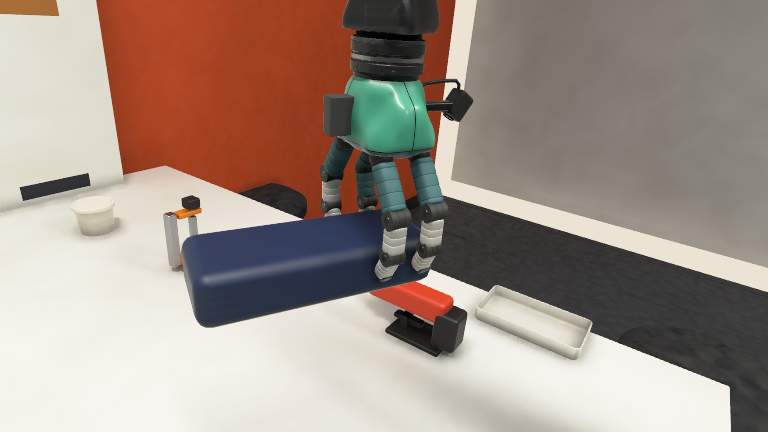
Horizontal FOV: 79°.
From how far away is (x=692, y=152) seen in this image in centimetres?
310.3

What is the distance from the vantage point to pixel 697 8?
286.9 centimetres

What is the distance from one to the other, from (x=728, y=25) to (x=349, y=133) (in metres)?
3.404

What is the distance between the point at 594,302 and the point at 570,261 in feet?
1.495

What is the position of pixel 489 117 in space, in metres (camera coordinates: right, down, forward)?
(0.869, -0.811, 3.821)

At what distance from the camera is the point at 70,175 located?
1285 mm

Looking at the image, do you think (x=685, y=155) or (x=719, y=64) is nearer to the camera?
(x=719, y=64)

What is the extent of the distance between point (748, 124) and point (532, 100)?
1.361m

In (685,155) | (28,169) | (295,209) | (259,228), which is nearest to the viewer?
(259,228)

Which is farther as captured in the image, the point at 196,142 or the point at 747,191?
the point at 747,191

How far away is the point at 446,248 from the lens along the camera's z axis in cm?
294.6

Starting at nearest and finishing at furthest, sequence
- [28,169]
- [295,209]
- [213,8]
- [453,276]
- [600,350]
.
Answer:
[600,350] → [28,169] → [213,8] → [295,209] → [453,276]

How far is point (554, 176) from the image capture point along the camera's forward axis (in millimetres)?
3664

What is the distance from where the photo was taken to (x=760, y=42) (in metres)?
2.752

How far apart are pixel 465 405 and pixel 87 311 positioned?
2.254ft

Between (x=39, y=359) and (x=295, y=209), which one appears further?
(x=295, y=209)

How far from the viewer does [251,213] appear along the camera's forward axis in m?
1.288

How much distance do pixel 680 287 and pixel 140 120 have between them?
2.914m

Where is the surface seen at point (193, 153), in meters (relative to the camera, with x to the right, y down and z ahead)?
(-0.748, -0.245, 1.821)

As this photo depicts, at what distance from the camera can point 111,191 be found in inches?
53.17

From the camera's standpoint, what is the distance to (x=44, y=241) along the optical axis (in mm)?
1060

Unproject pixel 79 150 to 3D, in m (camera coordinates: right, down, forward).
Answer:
(-0.844, -0.182, 1.286)

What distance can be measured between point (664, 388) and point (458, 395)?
0.358 meters
